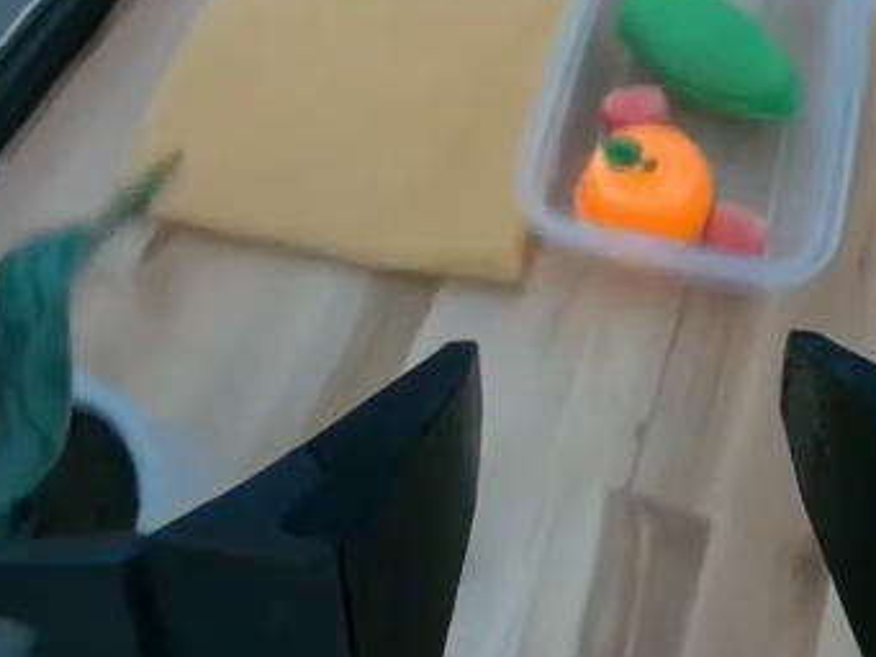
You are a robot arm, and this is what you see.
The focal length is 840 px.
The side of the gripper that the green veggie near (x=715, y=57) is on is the right.
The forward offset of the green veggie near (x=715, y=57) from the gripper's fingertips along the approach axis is 26.2 cm.
